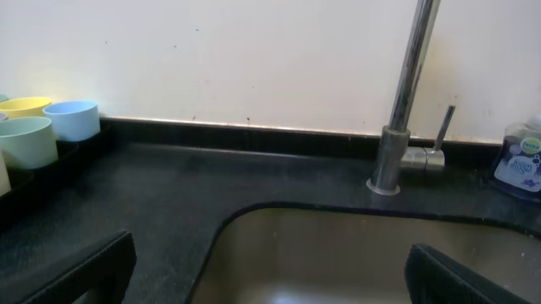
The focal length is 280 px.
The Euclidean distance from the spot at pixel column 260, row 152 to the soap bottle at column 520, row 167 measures forty centimetres.
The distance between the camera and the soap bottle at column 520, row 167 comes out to forty-one centimetres.
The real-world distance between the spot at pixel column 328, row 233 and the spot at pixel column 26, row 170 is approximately forty-one centimetres.
